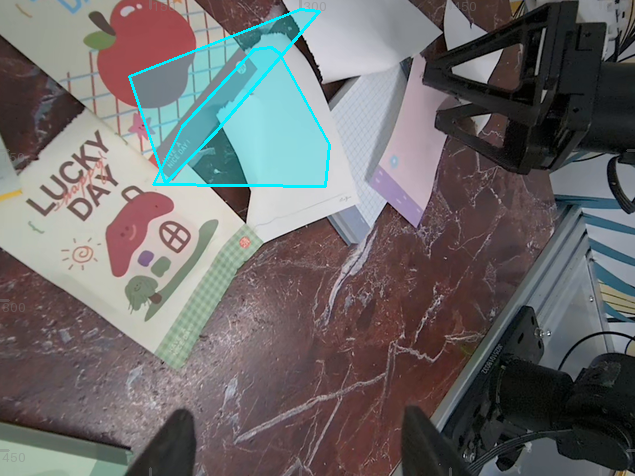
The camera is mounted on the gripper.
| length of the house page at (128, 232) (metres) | 0.122 |
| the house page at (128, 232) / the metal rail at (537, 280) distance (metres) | 0.516 |
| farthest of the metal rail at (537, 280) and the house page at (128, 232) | metal rail |
